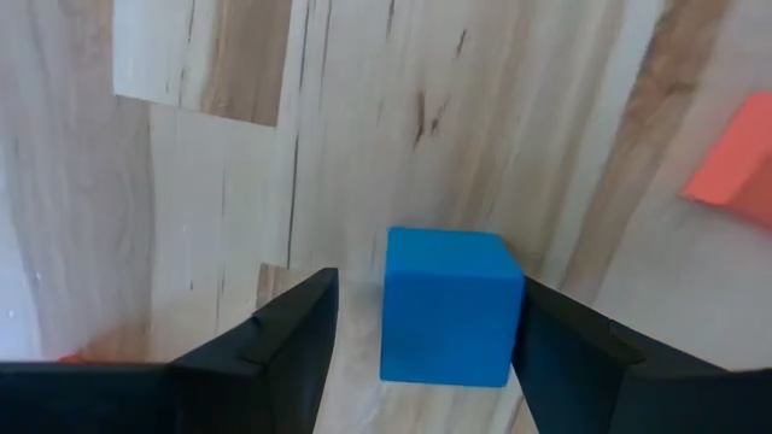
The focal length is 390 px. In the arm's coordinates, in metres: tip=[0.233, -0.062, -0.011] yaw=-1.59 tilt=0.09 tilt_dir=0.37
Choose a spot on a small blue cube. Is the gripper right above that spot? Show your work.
Small blue cube: pixel (449, 309)
Where the gripper would land: (424, 288)
Offset right in the picture ≈ 0.005 m
Offset up in the picture ≈ 0.005 m (measured parallel to the ground, though from here the point appears below the landing spot)
Picture right, in the arm's axes = (cos(yaw), sin(yaw)) = (cos(-1.59), sin(-1.59)) = (-0.019, -1.000)
Picture up, in the arm's axes = (-sin(yaw), cos(yaw)) = (1.000, -0.019)
Move = offset right × picture right + offset up × picture up = 0.005 × (-0.019, -1.000) + 0.005 × (1.000, -0.019) = (0.005, -0.005) m
Target = tip + move = (0.233, -0.062) + (0.005, -0.005) = (0.238, -0.067) m
Length of the move = √(0.005² + (-0.005)²) = 0.007 m
Lined up (within 0.02 m)? 0.007 < 0.02, so yes
